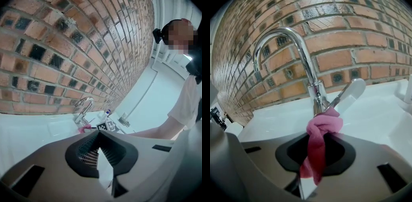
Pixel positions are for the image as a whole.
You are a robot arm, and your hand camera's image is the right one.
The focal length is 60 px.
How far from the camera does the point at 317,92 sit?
138mm

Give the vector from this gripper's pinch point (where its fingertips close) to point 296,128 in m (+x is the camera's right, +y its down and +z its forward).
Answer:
(-0.054, 0.042, 0.081)

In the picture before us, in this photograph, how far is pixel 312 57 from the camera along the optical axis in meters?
0.161

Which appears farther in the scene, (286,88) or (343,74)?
(286,88)

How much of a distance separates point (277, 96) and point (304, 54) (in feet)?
0.755

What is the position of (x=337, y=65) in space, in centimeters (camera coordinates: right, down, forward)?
(8.3, -11.3, 16.1)

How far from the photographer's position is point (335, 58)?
0.149 metres

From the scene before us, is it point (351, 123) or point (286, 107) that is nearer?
point (351, 123)

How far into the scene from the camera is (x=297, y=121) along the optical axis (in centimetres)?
20.7

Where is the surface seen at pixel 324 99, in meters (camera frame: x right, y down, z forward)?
(0.030, -0.003, 0.133)

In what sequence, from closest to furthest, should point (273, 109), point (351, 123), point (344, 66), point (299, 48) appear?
point (299, 48)
point (351, 123)
point (344, 66)
point (273, 109)

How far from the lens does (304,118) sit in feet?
0.670

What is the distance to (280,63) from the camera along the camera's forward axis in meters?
0.182

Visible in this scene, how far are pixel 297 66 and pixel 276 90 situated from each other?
0.144 meters

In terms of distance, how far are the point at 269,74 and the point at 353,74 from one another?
316 mm

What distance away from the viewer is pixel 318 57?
0.518 ft

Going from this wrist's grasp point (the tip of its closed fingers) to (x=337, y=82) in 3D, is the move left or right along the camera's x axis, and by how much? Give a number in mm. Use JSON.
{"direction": "right", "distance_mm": 88}

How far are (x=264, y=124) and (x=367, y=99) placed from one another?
0.473m

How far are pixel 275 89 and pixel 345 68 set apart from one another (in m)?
0.287

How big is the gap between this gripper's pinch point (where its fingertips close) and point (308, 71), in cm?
11.6

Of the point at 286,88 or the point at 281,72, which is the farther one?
the point at 286,88

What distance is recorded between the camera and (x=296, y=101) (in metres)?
0.255

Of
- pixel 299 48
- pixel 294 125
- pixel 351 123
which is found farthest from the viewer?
pixel 294 125

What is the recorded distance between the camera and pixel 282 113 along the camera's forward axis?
256 mm

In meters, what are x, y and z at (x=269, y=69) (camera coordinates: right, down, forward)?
(-0.169, -0.125, 0.197)

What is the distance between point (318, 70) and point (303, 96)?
11.5 cm

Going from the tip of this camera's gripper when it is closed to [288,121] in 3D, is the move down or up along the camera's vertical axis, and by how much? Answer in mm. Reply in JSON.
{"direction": "down", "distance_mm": 28}
